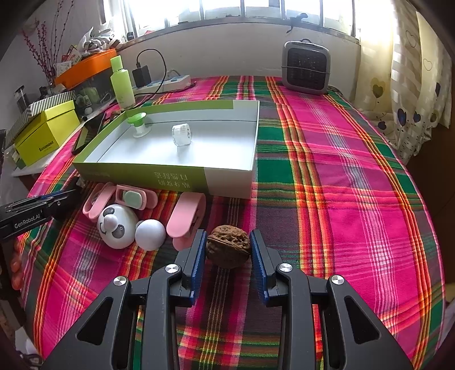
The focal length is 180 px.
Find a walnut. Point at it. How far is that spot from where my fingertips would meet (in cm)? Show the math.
Where the fingertips would meet: pixel (227, 239), depth ~ 12.9 cm
Walnut: pixel (227, 245), depth ~ 10.6 cm
Forward = object depth - fingertip depth = 10.6 - 12.9 = -2.3 cm
Right of the fingertips ~ 0.0 cm
Down from the fingertips ~ -0.3 cm
Straight-line distance = sqrt(forward**2 + right**2 + down**2) = sqrt((-2.3)**2 + 0.0**2 + (-0.3)**2) = 2.3 cm
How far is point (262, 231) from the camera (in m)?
0.136
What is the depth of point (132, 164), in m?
0.150
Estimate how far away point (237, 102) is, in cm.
22.7
